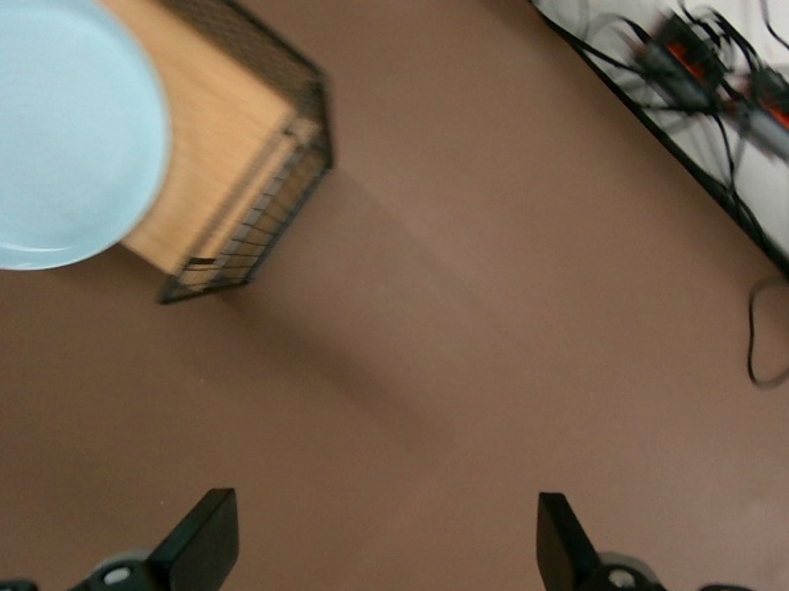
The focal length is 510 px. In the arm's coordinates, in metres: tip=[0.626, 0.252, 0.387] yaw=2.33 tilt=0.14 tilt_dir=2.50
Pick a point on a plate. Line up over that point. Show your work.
Plate: pixel (83, 102)
Spot straight below the gripper: (360, 342)
Error right in the picture ≈ -0.182 m
Error up in the picture ≈ 0.188 m
Picture right, in the arm's axes = (cos(yaw), sin(yaw)) = (cos(2.33), sin(2.33)) = (-0.688, 0.725)
Picture up, in the arm's axes = (-sin(yaw), cos(yaw)) = (-0.725, -0.688)
Move = error right × picture right + error up × picture up = -0.182 × (-0.688, 0.725) + 0.188 × (-0.725, -0.688) = (-0.011, -0.261) m
Goal = tip + move = (0.626, 0.252) + (-0.011, -0.261) = (0.615, -0.009) m
Length of the move = √((-0.011)² + (-0.261)²) = 0.261 m
Lined up before moving (within 0.02 m)? 0.261 ≥ 0.02, so no
